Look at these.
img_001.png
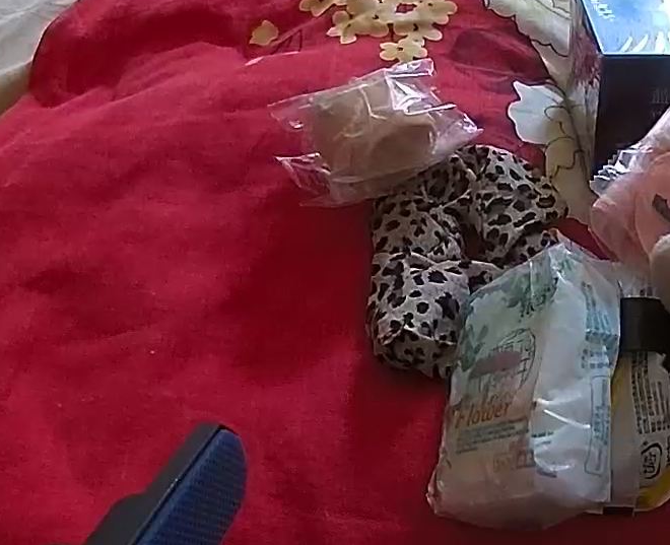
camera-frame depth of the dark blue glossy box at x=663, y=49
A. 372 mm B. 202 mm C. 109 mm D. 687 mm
B
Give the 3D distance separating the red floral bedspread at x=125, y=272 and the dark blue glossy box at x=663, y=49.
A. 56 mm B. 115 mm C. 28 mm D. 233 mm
D
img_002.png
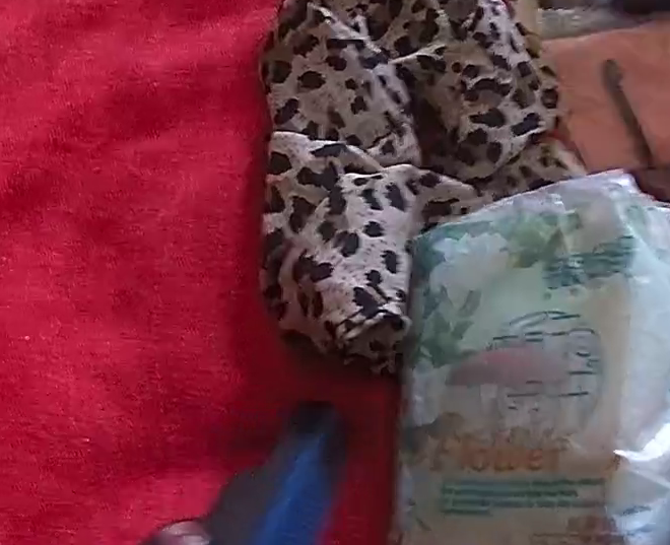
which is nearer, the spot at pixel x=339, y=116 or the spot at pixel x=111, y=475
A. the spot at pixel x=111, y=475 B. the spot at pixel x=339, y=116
A
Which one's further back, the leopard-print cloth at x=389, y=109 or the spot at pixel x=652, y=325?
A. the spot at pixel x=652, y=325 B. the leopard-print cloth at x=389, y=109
B
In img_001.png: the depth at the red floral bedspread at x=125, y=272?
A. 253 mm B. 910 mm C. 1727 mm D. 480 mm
A
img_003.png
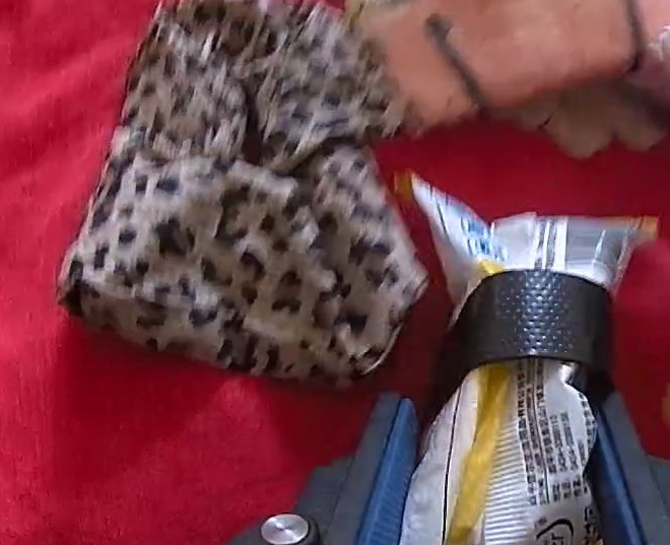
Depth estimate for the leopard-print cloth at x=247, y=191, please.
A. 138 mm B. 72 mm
A
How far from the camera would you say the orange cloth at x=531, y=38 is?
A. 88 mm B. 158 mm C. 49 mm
B
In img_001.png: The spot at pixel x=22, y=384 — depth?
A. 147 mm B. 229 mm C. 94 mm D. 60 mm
B
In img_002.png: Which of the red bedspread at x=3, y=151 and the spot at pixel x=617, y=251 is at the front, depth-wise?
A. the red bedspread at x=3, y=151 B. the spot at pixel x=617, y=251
B
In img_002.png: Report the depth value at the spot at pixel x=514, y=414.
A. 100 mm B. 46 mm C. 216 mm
A
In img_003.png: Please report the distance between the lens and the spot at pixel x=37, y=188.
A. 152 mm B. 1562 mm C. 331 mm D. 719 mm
A
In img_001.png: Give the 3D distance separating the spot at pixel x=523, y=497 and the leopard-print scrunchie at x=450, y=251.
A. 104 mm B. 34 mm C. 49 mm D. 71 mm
A
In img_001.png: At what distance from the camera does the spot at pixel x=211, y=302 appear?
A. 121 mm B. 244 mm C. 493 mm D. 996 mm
B
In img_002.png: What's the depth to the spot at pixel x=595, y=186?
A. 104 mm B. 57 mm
A
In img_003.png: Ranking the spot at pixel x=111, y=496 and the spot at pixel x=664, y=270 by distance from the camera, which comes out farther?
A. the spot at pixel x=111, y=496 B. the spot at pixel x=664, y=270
B
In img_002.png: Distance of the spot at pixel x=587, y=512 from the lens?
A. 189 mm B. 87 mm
B
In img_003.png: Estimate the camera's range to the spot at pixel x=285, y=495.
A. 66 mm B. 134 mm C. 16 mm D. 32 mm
B
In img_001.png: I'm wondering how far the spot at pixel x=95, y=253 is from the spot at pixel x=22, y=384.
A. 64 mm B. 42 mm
A
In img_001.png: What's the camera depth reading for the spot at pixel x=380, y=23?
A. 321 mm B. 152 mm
A
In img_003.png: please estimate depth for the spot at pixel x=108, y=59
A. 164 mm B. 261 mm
A
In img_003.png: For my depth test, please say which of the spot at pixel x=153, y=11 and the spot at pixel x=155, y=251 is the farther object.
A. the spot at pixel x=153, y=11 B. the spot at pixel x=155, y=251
A
